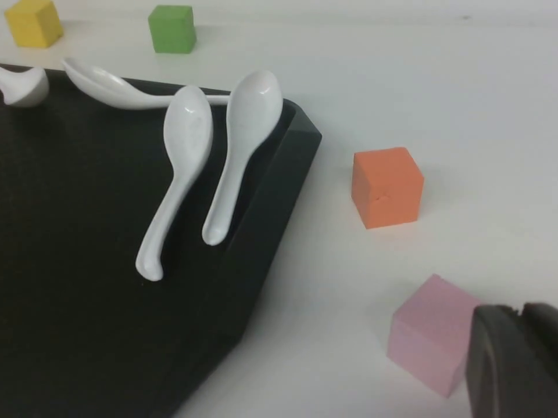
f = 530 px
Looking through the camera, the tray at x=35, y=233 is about 34.0 cm away.
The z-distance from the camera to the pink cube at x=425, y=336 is 22.6 cm.
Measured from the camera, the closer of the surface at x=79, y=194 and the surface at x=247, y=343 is the surface at x=247, y=343.
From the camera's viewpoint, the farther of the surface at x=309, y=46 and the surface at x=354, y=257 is the surface at x=309, y=46.
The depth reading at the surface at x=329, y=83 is 47.2 cm.
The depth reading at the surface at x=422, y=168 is 37.1 cm.
